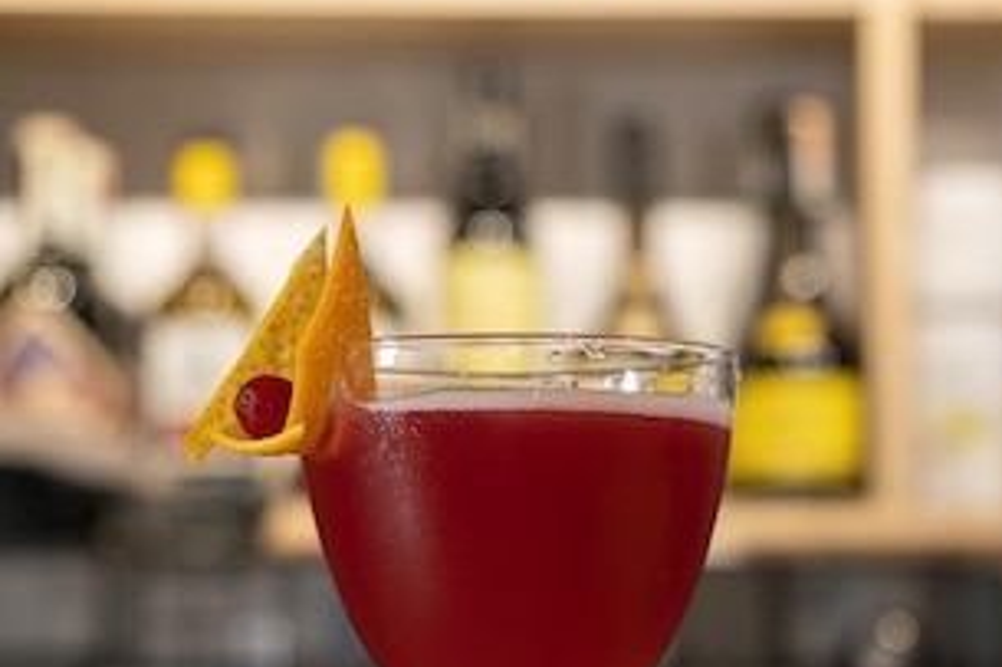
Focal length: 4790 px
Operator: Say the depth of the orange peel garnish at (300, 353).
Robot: 79.8cm, roughly.
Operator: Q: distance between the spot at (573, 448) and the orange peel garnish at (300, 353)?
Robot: Just about 5.0cm.
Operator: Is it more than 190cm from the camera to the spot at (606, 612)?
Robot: No.
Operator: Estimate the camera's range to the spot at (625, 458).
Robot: 81.7cm or so.
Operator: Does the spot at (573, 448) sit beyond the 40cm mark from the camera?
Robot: Yes.
